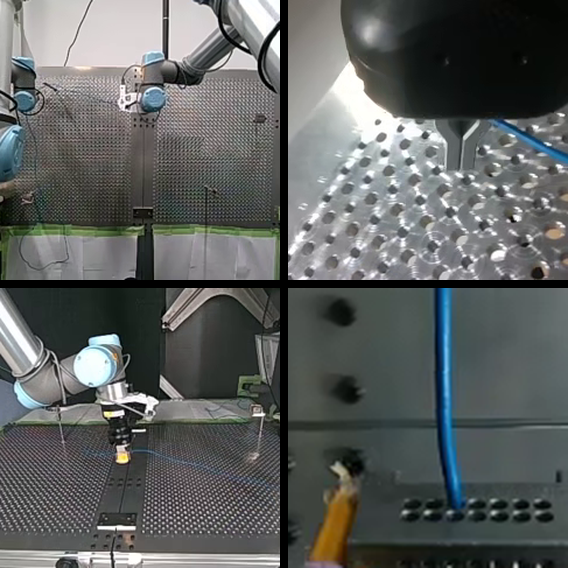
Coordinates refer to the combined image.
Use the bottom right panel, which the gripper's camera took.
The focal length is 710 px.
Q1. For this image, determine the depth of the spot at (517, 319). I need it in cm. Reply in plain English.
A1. It's 26.5 centimeters away.

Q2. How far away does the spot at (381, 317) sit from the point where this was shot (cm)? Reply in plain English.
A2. Roughly 26.6 centimeters from the viewpoint.

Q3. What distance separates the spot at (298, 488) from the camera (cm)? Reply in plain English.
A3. 29.0 centimeters.

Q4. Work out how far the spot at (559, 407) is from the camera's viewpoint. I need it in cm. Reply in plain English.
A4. Roughly 27.5 centimeters.

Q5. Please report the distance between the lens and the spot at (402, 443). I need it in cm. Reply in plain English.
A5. Roughly 28.2 centimeters from the viewpoint.

